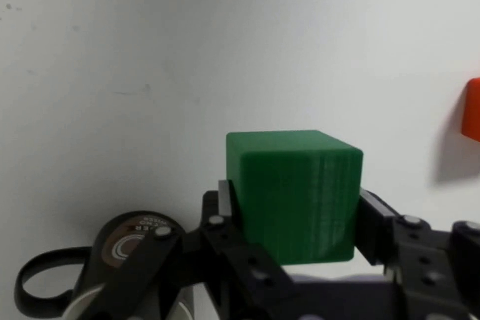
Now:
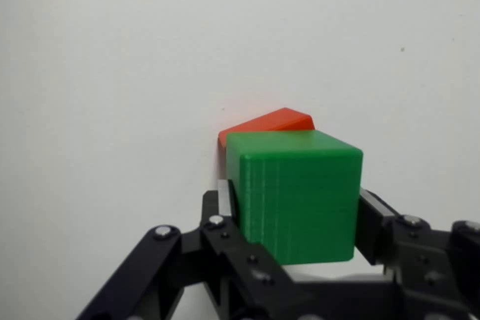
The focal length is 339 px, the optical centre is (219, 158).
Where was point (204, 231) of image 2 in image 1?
on the gripper
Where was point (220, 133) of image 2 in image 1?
[473, 80]
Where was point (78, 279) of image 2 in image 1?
hidden
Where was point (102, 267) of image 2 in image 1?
hidden
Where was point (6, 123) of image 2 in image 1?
[316, 35]
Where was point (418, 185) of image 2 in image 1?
out of view
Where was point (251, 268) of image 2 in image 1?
on the gripper
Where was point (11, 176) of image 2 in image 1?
[300, 82]
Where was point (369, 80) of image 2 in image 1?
out of view
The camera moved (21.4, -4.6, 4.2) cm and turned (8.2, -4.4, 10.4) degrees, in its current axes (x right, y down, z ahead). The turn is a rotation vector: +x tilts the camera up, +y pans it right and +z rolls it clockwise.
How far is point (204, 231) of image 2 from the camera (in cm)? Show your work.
In image 1: it moves with the camera, so can't triangulate
Depth by eye ≈ 11.9 cm
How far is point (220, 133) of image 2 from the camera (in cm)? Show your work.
In image 1: (473, 80)
Lens distortion: small
Without the rotation = (473, 80) rotated by (-8.2, 4.4, -10.4) degrees = (492, 79)
Disparity in x = 492 - 220 = 272 px
Pixels from centre = 492 - 219 = 273 px
Depth = (focal length · move right - pixels from centre · move ahead) / disparity = (339 · 21.4 - 273 · 4.2) / 272 = (7254.6 - 1146.6) / 272 = 6108 / 272 = 22.5 cm
